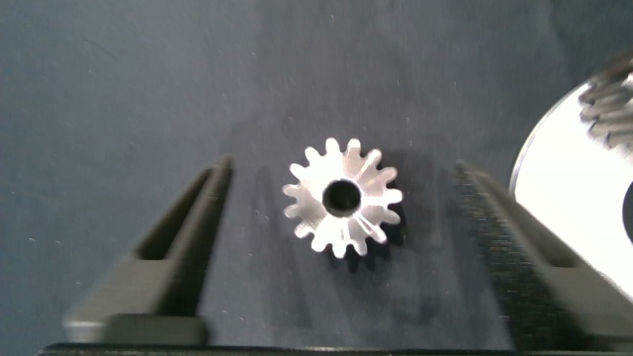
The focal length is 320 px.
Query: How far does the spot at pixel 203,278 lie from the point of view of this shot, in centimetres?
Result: 9.3 cm
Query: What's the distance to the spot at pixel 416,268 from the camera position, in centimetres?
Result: 16.4 cm
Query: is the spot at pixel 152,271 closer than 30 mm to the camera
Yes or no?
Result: no
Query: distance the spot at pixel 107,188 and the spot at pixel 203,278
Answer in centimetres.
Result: 12.9 cm
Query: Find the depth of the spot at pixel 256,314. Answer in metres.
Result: 0.175 m
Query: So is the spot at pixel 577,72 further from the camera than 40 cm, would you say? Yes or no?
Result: no
